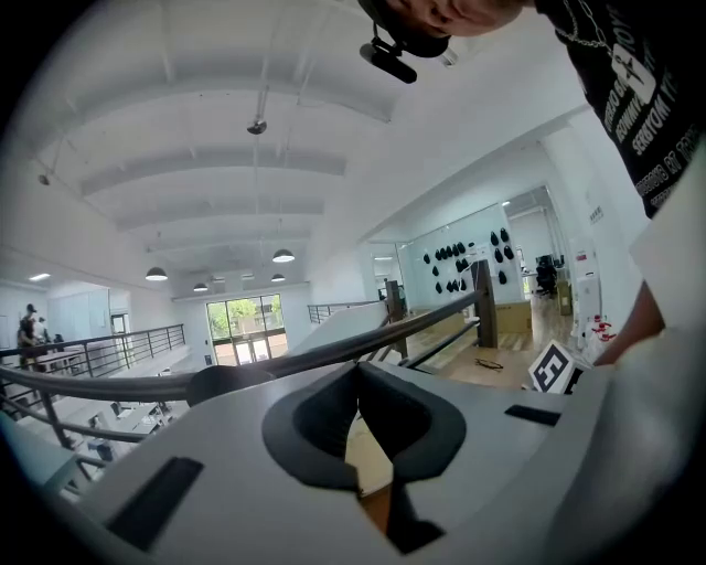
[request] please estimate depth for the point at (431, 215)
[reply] 340.6 centimeters
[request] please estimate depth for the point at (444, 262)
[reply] 349.9 centimeters
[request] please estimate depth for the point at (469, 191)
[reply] 257.3 centimeters
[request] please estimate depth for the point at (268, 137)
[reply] 191.1 centimeters
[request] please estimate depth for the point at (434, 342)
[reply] 304.2 centimeters
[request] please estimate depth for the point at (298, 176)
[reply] 295.3 centimeters
